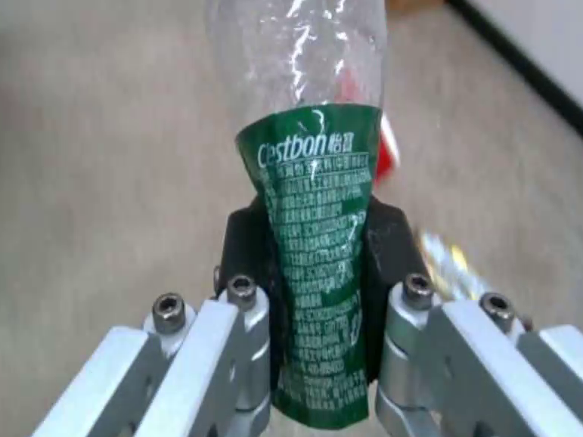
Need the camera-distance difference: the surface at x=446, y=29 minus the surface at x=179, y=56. The gap is 0.457 m.
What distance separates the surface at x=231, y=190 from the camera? 0.498 m, roughly.
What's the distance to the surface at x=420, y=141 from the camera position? It's 0.727 m away.
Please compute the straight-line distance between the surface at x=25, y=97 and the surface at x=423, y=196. About 0.606 m, straight-line.
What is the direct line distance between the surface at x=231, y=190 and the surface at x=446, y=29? About 0.836 m apart.
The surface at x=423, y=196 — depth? Approximately 0.647 m.
